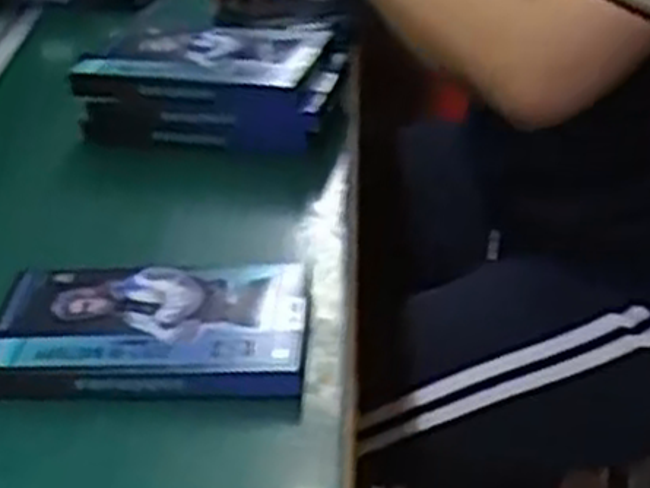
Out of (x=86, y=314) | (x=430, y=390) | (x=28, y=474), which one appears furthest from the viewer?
(x=430, y=390)

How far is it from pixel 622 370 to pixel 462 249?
25.0 cm

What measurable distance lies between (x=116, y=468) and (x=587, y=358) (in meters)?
0.524

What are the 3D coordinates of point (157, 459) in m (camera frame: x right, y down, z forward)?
(-0.078, 0.100, 0.523)

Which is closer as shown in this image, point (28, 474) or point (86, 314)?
point (28, 474)

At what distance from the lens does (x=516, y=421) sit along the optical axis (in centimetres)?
97.9

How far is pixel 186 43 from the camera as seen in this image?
827mm

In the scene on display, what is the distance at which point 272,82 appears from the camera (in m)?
0.759

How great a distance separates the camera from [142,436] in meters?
0.535

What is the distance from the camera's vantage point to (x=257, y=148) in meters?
0.772

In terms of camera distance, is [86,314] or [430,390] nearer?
[86,314]

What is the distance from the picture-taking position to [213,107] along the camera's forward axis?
0.766 meters

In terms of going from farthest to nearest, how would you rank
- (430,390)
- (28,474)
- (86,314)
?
(430,390), (86,314), (28,474)

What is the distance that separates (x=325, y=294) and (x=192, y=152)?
209mm

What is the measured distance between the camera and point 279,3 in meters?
1.008

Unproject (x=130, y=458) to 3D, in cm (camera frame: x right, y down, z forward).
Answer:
(-9.0, 9.9, 52.2)

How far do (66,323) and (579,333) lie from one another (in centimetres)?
49.1

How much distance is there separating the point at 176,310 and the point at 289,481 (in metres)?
0.125

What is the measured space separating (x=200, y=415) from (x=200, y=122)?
0.919 ft

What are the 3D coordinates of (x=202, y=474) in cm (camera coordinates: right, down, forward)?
(-5.6, 10.4, 51.4)

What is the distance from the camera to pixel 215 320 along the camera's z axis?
0.575 metres

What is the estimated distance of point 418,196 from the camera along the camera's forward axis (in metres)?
1.068
